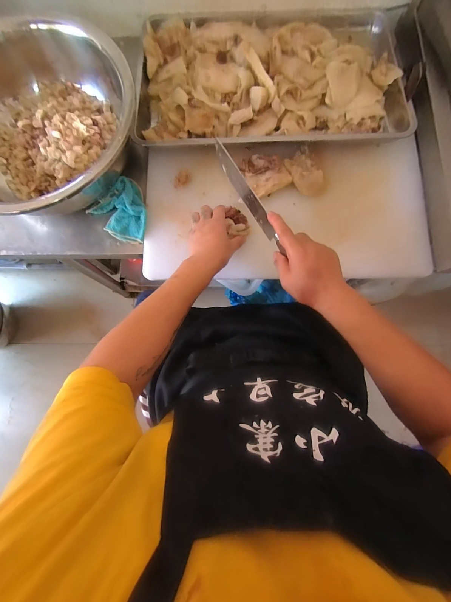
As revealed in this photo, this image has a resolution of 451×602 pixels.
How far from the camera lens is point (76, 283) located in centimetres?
143.0

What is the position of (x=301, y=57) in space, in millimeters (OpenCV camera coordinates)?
(166, -532, 556)

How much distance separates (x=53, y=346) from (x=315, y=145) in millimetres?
1528

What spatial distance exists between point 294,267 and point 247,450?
0.248 meters

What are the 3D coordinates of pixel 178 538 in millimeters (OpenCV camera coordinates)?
(-31, 158, 169)

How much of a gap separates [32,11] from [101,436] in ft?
3.091

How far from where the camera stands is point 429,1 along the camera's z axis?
55.2cm

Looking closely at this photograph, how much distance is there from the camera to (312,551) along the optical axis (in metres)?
0.166

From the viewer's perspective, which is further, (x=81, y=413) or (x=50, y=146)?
(x=50, y=146)

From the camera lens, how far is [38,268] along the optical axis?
1.258 m

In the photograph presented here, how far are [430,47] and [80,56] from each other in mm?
741

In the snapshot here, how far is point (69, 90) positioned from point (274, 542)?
2.919ft

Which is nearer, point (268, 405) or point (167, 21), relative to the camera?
point (268, 405)

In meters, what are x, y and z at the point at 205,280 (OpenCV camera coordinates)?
(-0.034, -0.034, 0.431)

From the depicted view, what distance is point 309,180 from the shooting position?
537 millimetres

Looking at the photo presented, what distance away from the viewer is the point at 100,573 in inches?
5.83

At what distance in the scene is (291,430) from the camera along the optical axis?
26.9 centimetres

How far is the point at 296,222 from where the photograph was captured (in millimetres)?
558

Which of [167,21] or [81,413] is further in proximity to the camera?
[167,21]

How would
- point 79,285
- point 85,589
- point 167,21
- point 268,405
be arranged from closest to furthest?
point 85,589 < point 268,405 < point 167,21 < point 79,285

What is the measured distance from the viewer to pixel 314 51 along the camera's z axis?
0.560 m

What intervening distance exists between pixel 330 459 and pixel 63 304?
1.545 m

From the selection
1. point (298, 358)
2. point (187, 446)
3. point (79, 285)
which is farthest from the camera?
point (79, 285)
